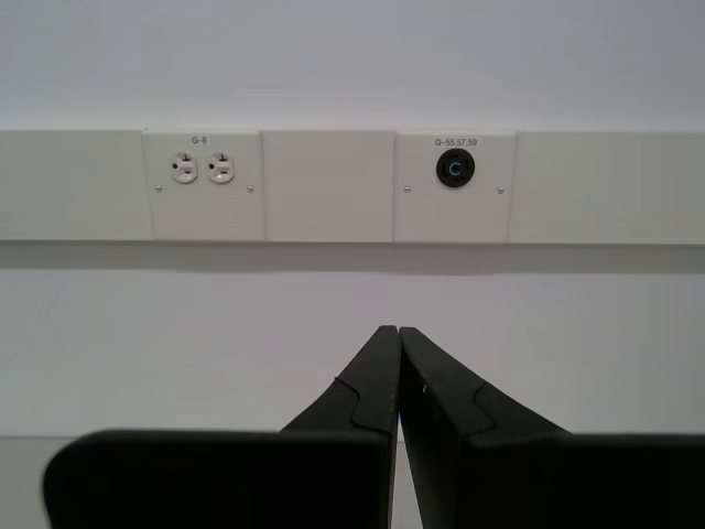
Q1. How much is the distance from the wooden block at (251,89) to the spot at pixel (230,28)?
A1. No wooden block in view

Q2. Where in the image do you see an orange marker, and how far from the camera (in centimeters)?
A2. Orange marker not visible

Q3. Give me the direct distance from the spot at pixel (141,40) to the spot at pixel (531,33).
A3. About 42.3 cm

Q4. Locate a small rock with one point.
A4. No small rock in view

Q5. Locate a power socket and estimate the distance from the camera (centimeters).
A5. (204,168), 45.6 cm

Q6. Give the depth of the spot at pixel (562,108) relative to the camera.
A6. About 48.3 cm

